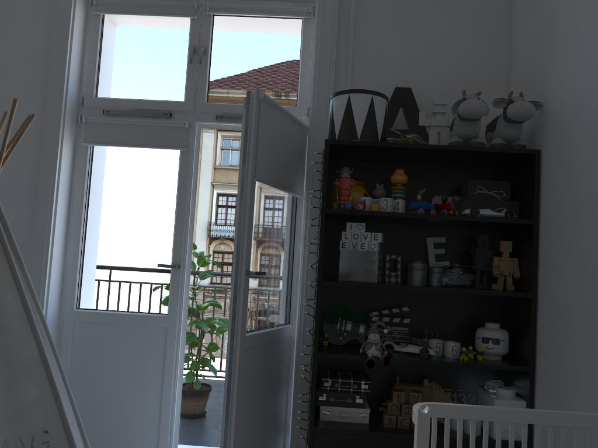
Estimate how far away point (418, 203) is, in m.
2.26
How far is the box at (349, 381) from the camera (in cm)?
232.6
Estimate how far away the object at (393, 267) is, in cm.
246.6
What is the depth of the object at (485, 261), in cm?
235.6
